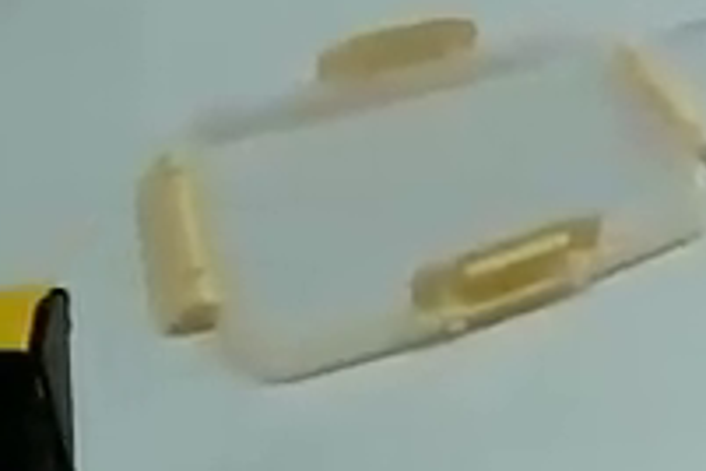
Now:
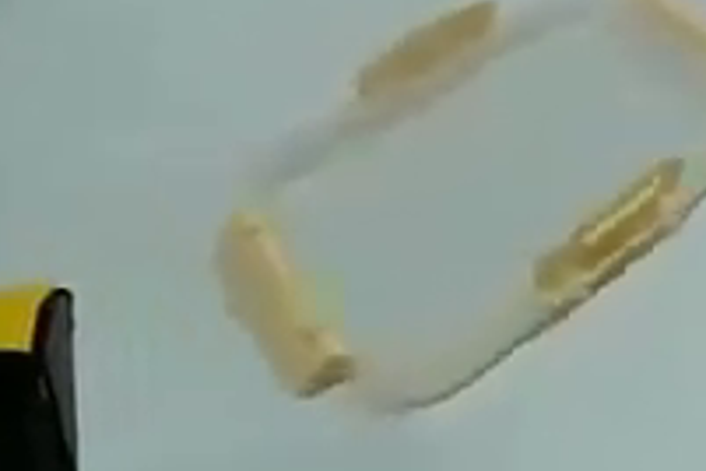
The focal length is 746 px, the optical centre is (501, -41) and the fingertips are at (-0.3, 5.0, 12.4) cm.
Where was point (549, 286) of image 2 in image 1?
[427, 305]
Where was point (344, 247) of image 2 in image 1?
[256, 212]
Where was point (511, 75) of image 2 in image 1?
[473, 99]
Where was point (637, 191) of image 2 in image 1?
[538, 238]
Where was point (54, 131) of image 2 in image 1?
[41, 42]
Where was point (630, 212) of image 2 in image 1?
[526, 257]
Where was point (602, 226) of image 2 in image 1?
[491, 261]
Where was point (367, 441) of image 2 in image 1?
[216, 398]
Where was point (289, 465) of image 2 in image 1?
[134, 392]
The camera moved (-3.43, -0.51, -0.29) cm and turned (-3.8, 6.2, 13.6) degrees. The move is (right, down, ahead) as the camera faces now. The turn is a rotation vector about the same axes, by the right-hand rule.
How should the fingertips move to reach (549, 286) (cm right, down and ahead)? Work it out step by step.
Same point in image 1: (427, 305)
Lens distortion: noticeable, but triangulation still works here
With the camera's turn undone = (427, 305) rotated by (3.8, -6.2, -13.6) degrees = (425, 267)
Shift in x = 425 - 549 = -124 px
Pixels from centre = 425 - 501 = -76 px
Depth = (focal length × move right - pixels from centre × move ahead) / shift = (746 × (-3.43) - (-76) × (-0.29)) / (-124) = (-2558.78 - 22.04) / (-124) = -2580.82 / (-124) = 20.8 cm
Right of the camera ≈ 1.4 cm
Down from the camera ≈ 9.8 cm
Offset = (right, down, depth) - fingertips = (1.4, 9.8, 20.8) - (-0.3, 5.0, 12.4) = (1.7, 4.8, 8.4) cm
Between the fingers? no
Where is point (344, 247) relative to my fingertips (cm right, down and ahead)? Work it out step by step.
Same point in image 1: (256, 212)
Lens distortion: noticeable, but triangulation still works here
With the camera's turn undone = (256, 212) rotated by (3.8, -6.2, -13.6) degrees = (233, 227)
Shift in x = 233 - 344 = -111 px
Pixels from centre = 233 - 501 = -268 px
Depth = (focal length × move right - pixels from centre × move ahead) / shift = (746 × (-3.43) - (-268) × (-0.29)) / (-111) = (-2558.78 - 77.72) / (-111) = -2636.5 / (-111) = 23.8 cm
Right of the camera ≈ -5.4 cm
Down from the camera ≈ 9.9 cm
Offset = (right, down, depth) - fingertips = (-5.4, 9.9, 23.8) - (-0.3, 5.0, 12.4) = (-5.1, 4.9, 11.4) cm
Between the fingers? no
